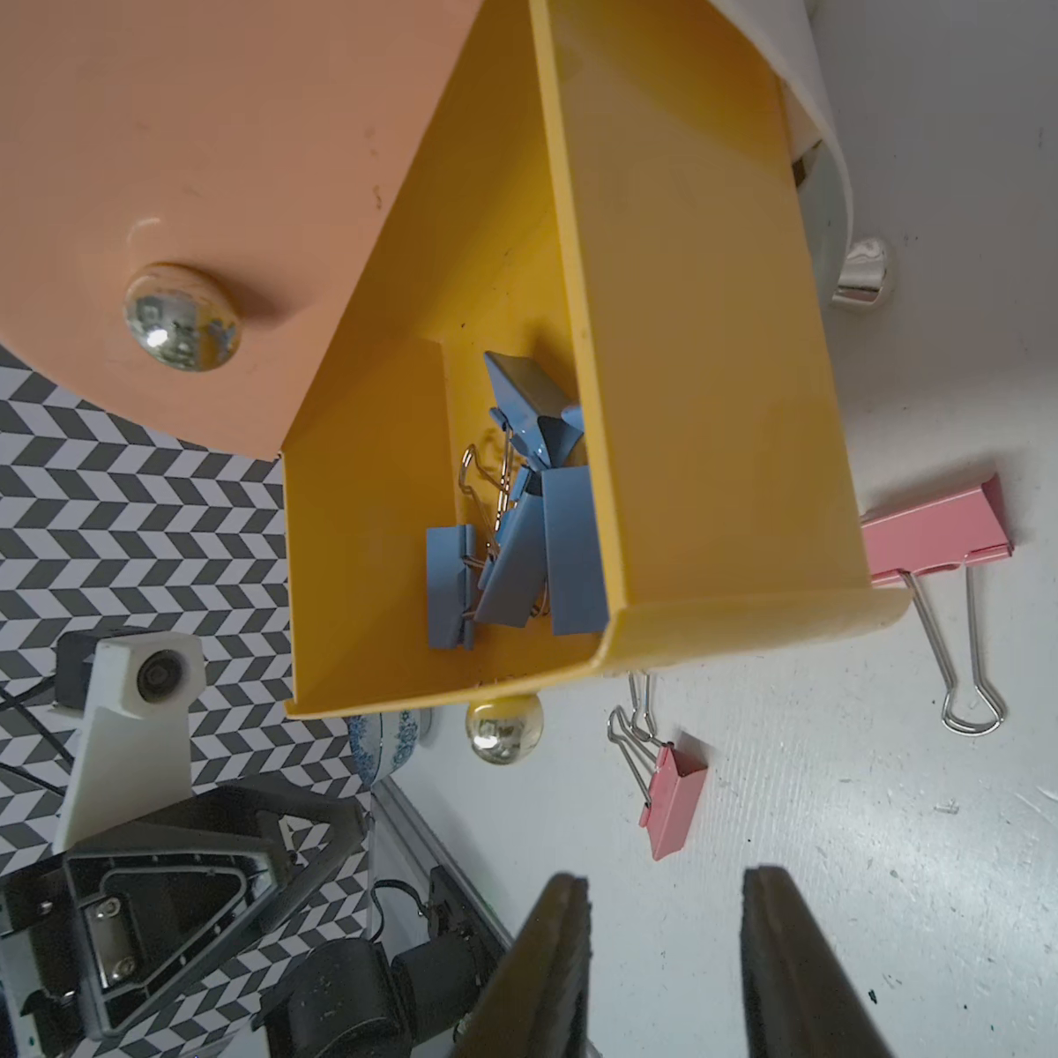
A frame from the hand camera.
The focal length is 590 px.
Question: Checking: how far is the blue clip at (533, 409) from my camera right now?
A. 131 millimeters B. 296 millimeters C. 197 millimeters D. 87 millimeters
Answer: C.

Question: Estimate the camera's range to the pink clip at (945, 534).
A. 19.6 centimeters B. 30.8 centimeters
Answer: A.

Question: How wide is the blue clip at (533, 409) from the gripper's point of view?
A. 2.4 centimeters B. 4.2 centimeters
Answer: A.

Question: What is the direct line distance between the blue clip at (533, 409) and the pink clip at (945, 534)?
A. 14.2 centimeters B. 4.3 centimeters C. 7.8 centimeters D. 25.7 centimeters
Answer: A.

